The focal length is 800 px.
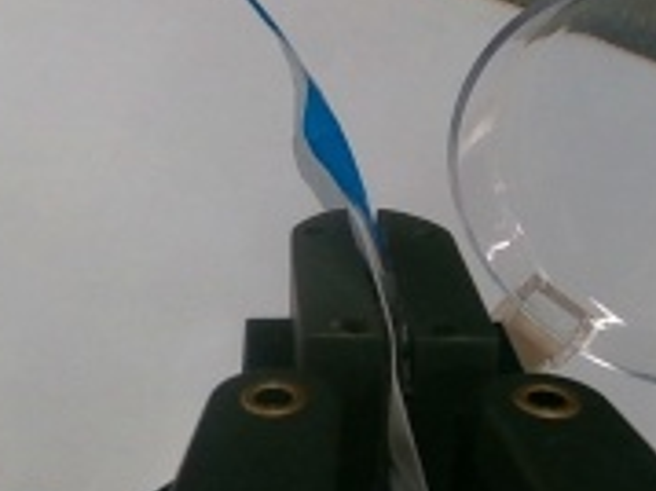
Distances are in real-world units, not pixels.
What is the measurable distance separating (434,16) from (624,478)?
316 mm

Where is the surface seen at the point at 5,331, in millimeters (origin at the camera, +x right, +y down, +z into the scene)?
(-104, 28, 254)

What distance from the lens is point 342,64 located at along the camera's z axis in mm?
335

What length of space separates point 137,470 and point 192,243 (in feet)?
0.269

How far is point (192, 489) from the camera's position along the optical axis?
0.210 ft

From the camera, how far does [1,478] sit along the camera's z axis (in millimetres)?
231

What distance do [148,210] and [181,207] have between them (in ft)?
0.039

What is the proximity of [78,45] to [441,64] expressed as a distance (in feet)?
0.489

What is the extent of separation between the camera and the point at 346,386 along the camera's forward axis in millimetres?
88

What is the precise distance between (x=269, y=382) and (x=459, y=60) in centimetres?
28.9

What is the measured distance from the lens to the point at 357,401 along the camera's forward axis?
3.49 inches

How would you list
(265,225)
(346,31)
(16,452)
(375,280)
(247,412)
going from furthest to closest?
(346,31), (265,225), (16,452), (375,280), (247,412)

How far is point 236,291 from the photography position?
10.83 inches

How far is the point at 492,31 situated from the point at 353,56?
69 mm

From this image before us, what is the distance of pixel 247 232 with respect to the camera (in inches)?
11.32

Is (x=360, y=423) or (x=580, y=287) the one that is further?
(x=580, y=287)

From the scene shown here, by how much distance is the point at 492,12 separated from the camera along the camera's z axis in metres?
0.367

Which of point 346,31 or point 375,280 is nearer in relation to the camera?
point 375,280

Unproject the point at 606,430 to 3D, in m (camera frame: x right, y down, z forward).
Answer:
(0.026, 0.017, 0.073)

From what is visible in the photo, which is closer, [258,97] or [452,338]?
[452,338]

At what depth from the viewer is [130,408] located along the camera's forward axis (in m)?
0.249

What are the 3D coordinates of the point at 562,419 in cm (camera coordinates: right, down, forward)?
(2.2, 1.7, 7.5)

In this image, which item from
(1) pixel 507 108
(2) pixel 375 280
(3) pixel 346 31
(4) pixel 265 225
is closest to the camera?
(2) pixel 375 280
